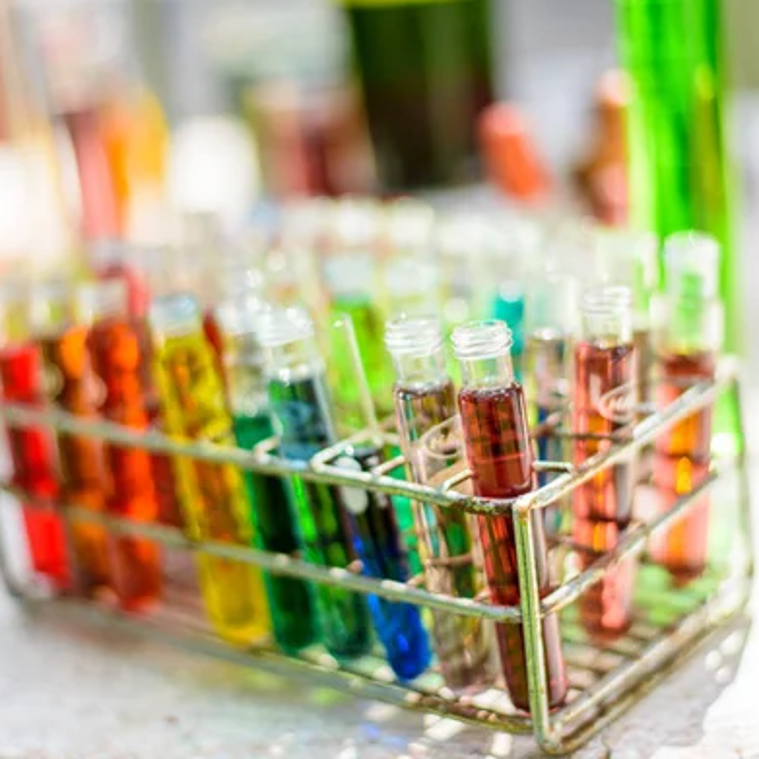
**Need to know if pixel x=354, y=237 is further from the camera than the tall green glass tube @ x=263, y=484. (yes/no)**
yes

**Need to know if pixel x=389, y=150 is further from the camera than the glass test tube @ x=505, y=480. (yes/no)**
yes

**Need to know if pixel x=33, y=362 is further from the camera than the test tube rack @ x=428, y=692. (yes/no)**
yes

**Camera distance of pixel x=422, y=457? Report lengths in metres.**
0.709 m

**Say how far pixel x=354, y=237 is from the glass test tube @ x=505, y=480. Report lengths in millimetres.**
269 mm

